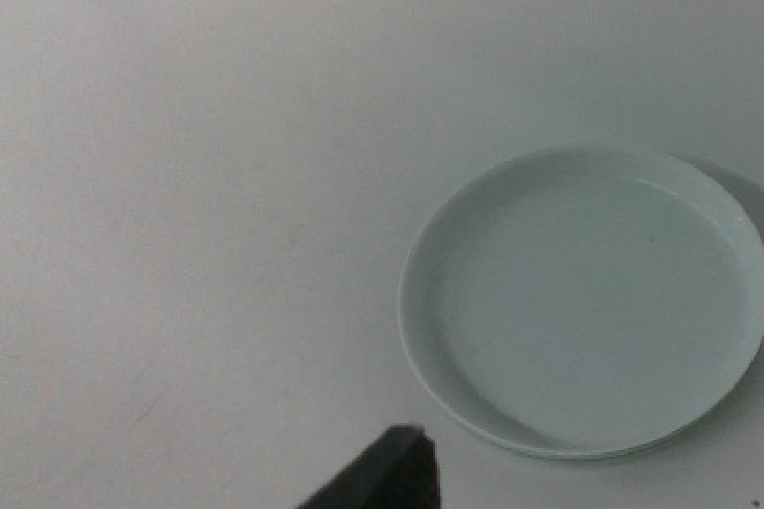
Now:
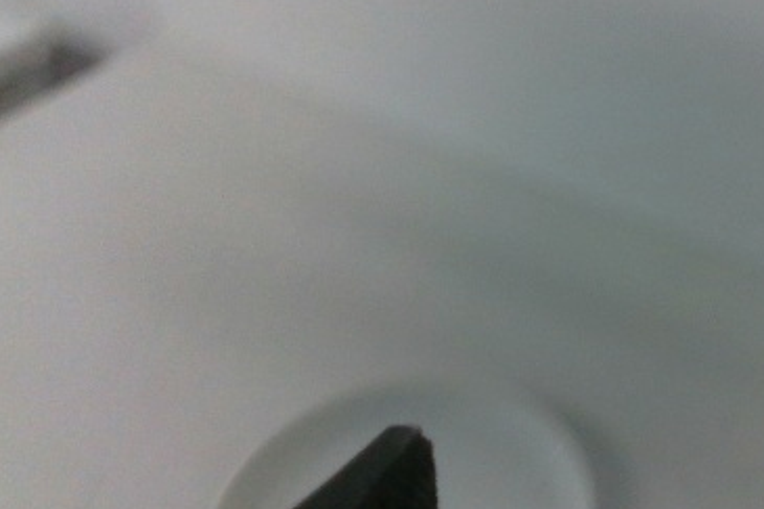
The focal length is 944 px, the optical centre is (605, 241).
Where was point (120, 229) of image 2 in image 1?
out of view
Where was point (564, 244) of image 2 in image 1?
[737, 1]
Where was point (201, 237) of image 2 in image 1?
[366, 1]
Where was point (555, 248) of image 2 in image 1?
[728, 6]
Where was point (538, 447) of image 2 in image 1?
[714, 216]
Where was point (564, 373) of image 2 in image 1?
[738, 141]
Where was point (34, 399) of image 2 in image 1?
[227, 163]
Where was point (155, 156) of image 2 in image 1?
out of view
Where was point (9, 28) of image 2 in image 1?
out of view
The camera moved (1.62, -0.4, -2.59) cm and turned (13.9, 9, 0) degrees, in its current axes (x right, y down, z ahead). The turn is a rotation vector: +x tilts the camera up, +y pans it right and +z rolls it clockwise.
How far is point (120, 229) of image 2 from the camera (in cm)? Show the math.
Same point in image 1: out of view, so can't triangulate
Depth by eye ≈ 66.7 cm
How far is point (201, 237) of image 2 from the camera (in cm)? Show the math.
Same point in image 1: (366, 1)
Lens distortion: small
With the camera's turn undone = (366, 1) rotated by (-13.9, -9, 0) degrees = (210, 229)
Parallax in x = 210 − 201 = 9 px, too small to triangulate
Depth by eye ≈ 66.6 cm
